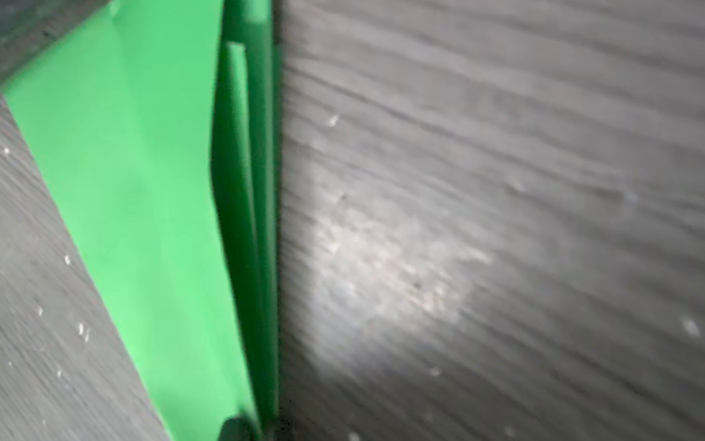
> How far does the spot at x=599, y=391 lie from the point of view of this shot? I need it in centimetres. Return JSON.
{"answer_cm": 6.8}
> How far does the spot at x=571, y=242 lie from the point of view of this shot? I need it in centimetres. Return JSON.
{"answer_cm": 6.5}
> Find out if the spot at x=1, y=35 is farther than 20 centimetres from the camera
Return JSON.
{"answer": false}
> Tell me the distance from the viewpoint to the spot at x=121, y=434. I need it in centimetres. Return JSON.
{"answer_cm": 13.2}
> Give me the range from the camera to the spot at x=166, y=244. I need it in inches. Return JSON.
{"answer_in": 3.9}
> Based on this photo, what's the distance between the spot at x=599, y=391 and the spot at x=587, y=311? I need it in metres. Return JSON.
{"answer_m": 0.009}
